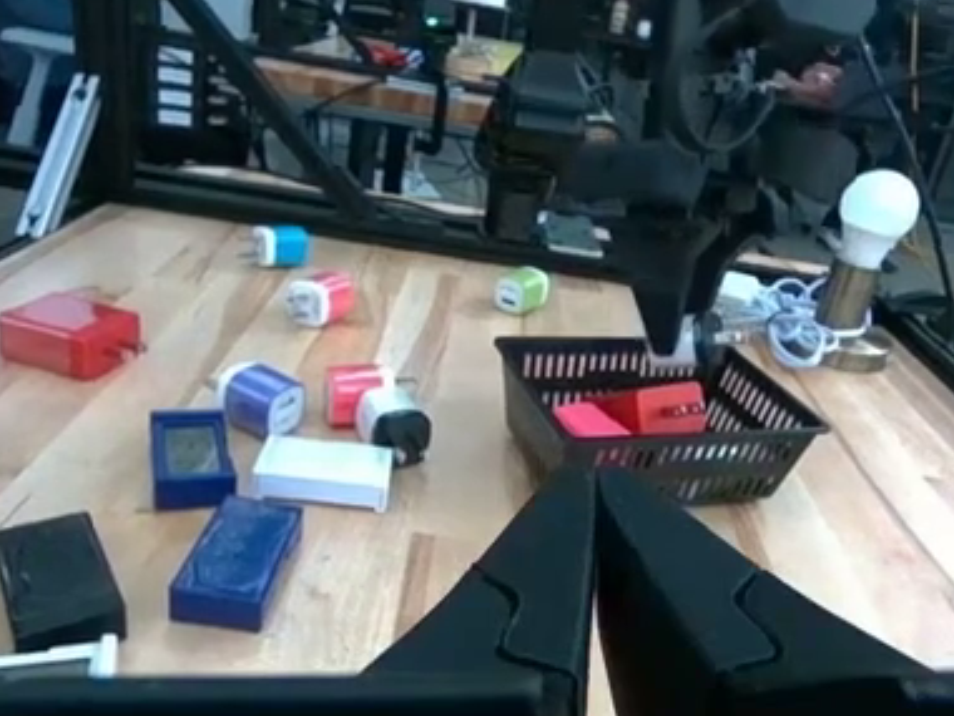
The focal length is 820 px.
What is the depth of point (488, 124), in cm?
70.3
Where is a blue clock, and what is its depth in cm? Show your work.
Pixel: (192, 466)
Opposite edges: (151, 459), (229, 459)
Span in the image = 229 - 151 = 78 px
True span ≈ 3.4 cm
Depth = focal length · true span / span in the image = 820 · 3.4 / 78 = 35.7 cm
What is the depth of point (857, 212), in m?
0.632
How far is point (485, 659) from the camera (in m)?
0.060
